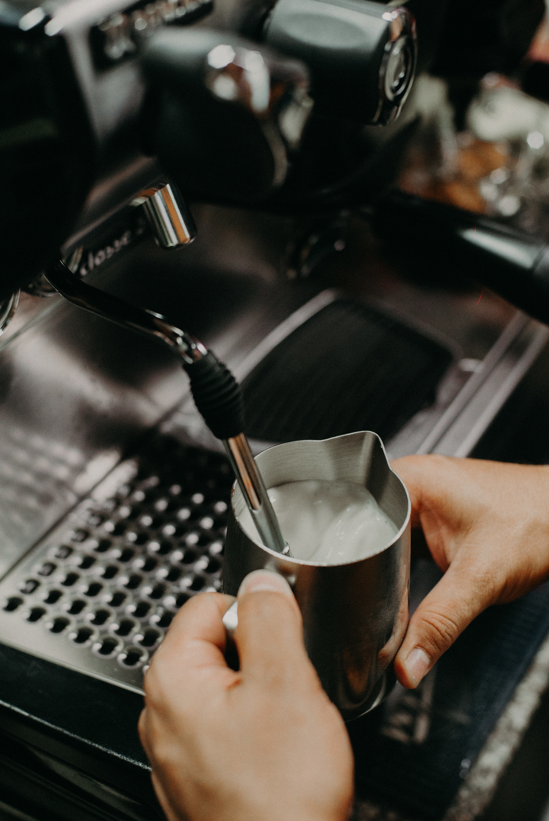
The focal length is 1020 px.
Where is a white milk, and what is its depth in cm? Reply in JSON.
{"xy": [327, 520], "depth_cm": 50.2}
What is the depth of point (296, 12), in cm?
48.5
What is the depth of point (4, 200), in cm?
37.7
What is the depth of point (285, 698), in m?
0.418
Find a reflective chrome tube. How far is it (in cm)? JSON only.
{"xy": [202, 387], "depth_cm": 42.6}
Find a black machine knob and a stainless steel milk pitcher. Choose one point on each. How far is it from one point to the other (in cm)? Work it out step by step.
Black machine knob: at (223, 112), depth ≈ 39.8 cm
Stainless steel milk pitcher: at (338, 591), depth ≈ 43.3 cm
Gap in the image plane ≈ 19.9 cm
Depth gap = 43.3 - 39.8 = 3.5 cm
Straight-line distance = sqrt(gap in the image plane^2 + depth gap^2) = sqrt(19.9^2 + 3.5^2) = 20.2 cm
